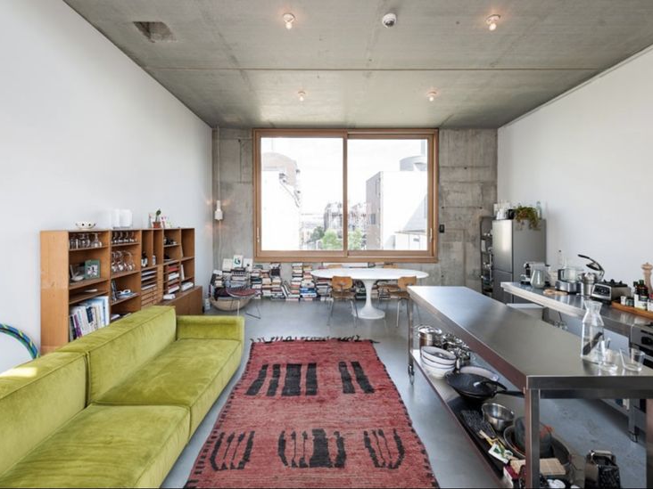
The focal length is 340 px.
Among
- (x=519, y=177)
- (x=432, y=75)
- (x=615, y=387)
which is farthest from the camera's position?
(x=519, y=177)

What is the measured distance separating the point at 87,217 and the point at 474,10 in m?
4.25

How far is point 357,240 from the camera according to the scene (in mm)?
7309

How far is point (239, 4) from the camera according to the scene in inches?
123

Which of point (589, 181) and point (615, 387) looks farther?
point (589, 181)

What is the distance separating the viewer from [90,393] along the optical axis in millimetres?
2193

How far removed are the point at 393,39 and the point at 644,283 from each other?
339 cm

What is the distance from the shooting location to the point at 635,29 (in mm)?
3514

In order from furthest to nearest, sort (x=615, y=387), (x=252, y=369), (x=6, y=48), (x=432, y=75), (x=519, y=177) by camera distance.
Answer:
(x=519, y=177)
(x=432, y=75)
(x=252, y=369)
(x=6, y=48)
(x=615, y=387)

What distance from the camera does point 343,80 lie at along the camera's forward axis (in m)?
4.77

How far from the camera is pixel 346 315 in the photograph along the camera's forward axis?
5863mm

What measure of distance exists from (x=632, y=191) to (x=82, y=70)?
609 centimetres

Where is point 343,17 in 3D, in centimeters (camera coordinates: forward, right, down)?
(333, 16, -223)

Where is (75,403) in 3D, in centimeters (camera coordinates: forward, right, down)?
(205, -151, 96)

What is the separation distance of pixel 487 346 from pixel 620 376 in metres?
0.54

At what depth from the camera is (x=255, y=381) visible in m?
3.33

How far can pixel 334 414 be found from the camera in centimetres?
273

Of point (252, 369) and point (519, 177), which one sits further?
point (519, 177)

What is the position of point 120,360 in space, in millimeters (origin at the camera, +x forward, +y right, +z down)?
(2453, -1480, 835)

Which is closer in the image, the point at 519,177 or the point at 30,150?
the point at 30,150

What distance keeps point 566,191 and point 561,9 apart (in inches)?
109

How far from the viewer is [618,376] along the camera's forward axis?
1.41m

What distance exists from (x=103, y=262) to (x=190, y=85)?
9.62 feet
